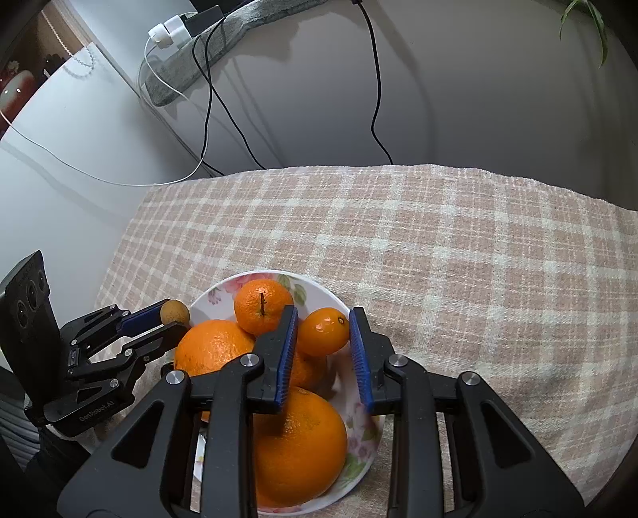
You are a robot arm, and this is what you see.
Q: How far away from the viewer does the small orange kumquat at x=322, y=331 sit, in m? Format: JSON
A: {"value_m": 0.116}
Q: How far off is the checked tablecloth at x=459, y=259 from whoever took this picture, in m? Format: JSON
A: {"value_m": 0.157}
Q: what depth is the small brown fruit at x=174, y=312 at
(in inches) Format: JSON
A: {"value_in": 6.2}
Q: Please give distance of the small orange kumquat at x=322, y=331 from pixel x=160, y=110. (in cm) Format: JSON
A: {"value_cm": 58.3}
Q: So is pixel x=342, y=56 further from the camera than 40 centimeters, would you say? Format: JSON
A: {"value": false}
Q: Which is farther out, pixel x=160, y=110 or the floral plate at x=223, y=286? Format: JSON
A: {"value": "pixel x=160, y=110"}
